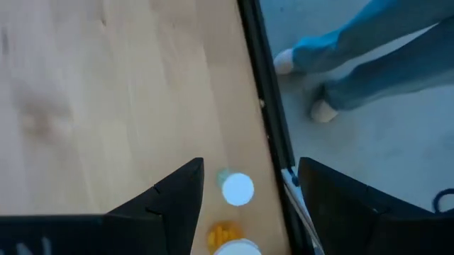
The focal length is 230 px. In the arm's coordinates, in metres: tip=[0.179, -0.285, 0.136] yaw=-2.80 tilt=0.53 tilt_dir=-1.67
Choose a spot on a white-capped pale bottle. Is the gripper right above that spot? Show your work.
White-capped pale bottle: pixel (237, 189)
Spot straight below the gripper: (206, 164)
Offset right in the image: about 0.016 m
Offset up in the image: about -0.020 m
Image right, in the arm's axes = (cos(yaw), sin(yaw)) = (cos(-2.80), sin(-2.80)) = (-0.942, -0.335)
Image up, in the arm's axes = (-sin(yaw), cos(yaw)) = (0.335, -0.942)
Move = offset right * image right + offset up * image up = 0.016 * (-0.942, -0.335) + (-0.020) * (0.335, -0.942) = (-0.022, 0.013) m
New position = tip + move = (0.179, -0.285) + (-0.022, 0.013) = (0.157, -0.272) m
Distance to move = sqrt((-0.022)^2 + 0.013^2) = 0.026 m
Lined up (within 0.02 m)? 0.026 >= 0.02, so no
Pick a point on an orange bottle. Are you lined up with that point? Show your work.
Orange bottle: pixel (226, 234)
Spot straight below the gripper: (206, 164)
Offset right in the image: about 0.019 m
Offset up in the image: about -0.071 m
Image right, in the arm's axes = (cos(yaw), sin(yaw)) = (cos(-2.80), sin(-2.80)) = (-0.942, -0.335)
Image up, in the arm's axes = (-sin(yaw), cos(yaw)) = (0.335, -0.942)
Move = offset right * image right + offset up * image up = 0.019 * (-0.942, -0.335) + (-0.071) * (0.335, -0.942) = (-0.042, 0.061) m
New position = tip + move = (0.179, -0.285) + (-0.042, 0.061) = (0.137, -0.224) m
Distance to move = sqrt((-0.042)^2 + 0.061^2) = 0.074 m
Lined up (within 0.02 m)? 0.074 >= 0.02, so no
